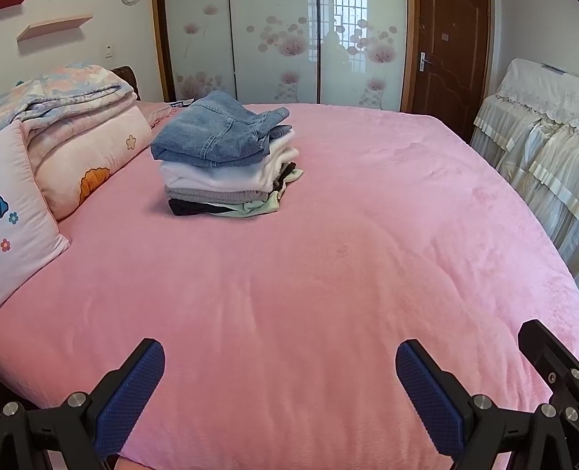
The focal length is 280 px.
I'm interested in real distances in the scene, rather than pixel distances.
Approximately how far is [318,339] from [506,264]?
472mm

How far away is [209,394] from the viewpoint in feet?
1.021

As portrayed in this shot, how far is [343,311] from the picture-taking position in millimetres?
415

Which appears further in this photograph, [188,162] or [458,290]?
[188,162]

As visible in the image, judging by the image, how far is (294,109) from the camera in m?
1.458

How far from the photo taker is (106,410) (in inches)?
2.16

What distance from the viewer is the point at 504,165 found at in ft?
4.256

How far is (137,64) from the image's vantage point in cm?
170.0

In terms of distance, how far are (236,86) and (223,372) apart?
7.833 ft

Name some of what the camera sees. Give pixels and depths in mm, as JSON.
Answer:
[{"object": "folded quilt", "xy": [67, 106], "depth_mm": 596}, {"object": "pink bed", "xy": [323, 281], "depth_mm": 464}]

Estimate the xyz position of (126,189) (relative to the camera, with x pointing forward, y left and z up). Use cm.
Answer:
(76.5, 51.2, 15.8)

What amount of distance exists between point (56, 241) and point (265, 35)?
214.9cm

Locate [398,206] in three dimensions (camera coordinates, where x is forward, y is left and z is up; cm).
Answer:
(65.3, -27.0, 7.6)

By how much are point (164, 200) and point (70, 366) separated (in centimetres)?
49.1

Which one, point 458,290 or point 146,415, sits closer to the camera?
point 146,415

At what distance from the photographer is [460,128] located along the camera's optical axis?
2578 millimetres

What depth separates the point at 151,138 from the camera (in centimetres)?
108.8

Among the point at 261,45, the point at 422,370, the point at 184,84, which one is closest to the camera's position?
the point at 422,370
